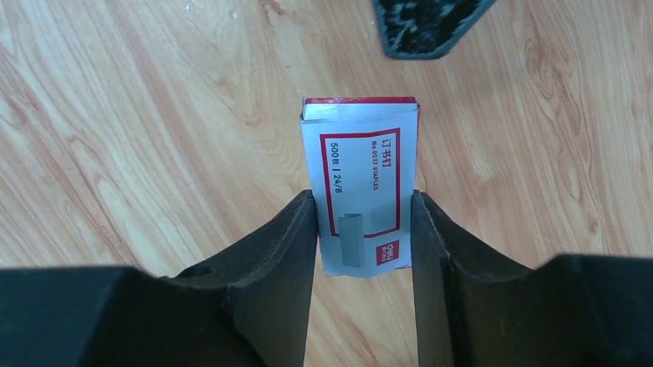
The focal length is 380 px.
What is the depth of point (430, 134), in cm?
25.3
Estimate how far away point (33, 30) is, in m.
0.191
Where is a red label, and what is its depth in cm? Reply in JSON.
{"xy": [387, 251], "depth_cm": 14.6}
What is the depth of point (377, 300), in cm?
26.3
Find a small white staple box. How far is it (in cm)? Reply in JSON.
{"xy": [358, 131], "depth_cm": 12.0}
